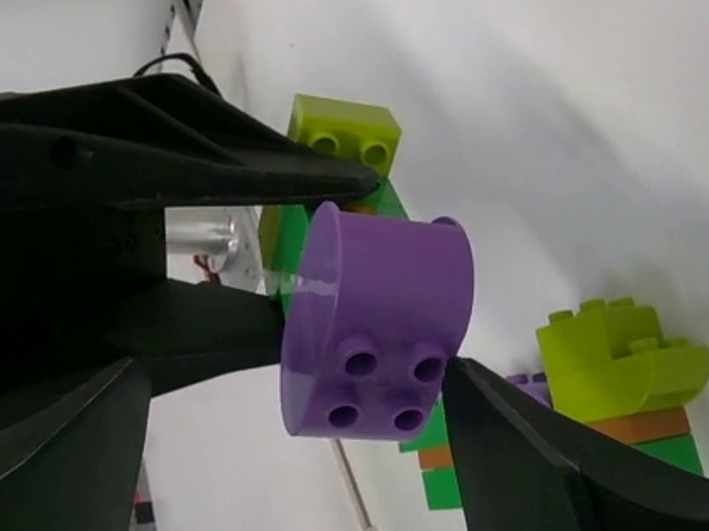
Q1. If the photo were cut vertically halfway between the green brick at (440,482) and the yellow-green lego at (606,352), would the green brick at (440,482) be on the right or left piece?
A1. left

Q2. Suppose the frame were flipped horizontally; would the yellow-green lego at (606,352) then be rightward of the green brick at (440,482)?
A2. no

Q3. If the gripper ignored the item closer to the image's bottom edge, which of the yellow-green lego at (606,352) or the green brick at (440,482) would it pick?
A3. the yellow-green lego

